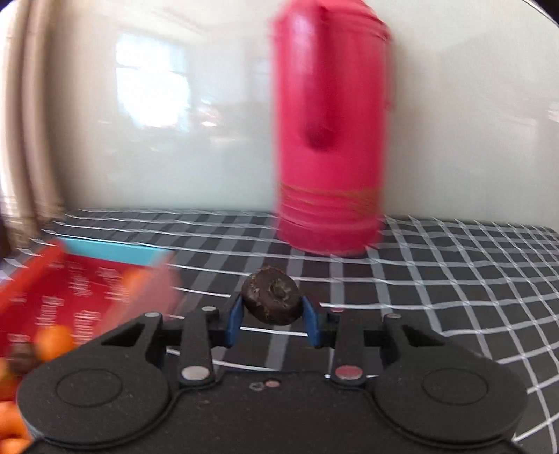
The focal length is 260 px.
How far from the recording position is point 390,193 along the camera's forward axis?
1.305 feet

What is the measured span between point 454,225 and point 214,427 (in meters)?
0.44

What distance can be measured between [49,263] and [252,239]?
10.13 inches

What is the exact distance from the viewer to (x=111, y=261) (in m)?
0.23

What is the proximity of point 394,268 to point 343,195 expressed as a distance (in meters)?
0.10

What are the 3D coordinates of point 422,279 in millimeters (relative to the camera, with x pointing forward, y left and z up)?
(243, -159, -46)

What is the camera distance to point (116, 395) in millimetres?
42

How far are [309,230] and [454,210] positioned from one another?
11.81 inches

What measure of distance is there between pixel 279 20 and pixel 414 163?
298mm

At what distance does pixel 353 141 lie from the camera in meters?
0.25

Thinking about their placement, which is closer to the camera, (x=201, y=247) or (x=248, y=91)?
(x=201, y=247)

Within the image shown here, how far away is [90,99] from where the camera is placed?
1.321 feet

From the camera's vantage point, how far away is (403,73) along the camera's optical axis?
309mm

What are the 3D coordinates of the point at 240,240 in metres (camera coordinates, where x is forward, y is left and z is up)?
(0.334, 0.042, -0.004)

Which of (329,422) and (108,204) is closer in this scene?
(329,422)

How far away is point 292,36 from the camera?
7.75 inches

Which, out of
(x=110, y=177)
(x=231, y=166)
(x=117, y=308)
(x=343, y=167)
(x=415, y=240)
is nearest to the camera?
(x=117, y=308)

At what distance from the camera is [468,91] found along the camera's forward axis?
292 mm

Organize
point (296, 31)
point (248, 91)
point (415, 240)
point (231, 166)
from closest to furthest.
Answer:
1. point (296, 31)
2. point (415, 240)
3. point (248, 91)
4. point (231, 166)

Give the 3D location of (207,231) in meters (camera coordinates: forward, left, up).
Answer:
(0.362, 0.094, 0.008)

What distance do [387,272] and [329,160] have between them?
134mm

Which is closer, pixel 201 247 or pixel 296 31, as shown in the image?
pixel 296 31

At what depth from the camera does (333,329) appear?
90 mm
